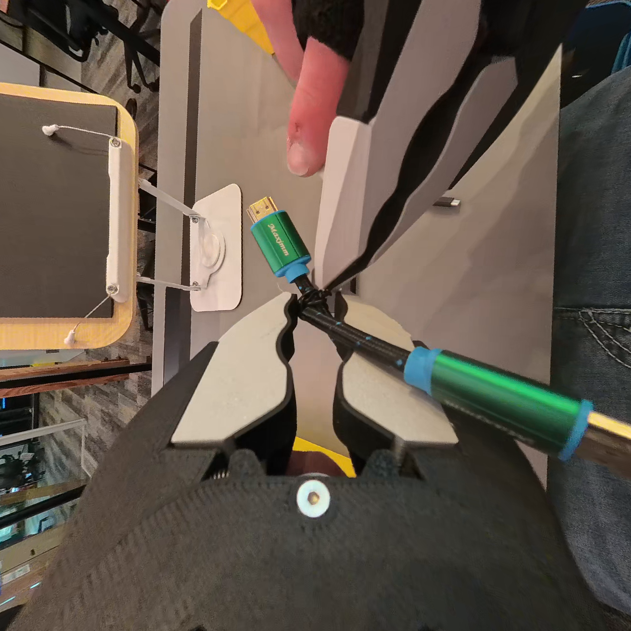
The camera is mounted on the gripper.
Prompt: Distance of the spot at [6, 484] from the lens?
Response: About 155in.

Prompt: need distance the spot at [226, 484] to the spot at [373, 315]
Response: About 3in.

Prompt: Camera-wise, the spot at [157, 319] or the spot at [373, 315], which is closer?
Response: The spot at [373, 315].

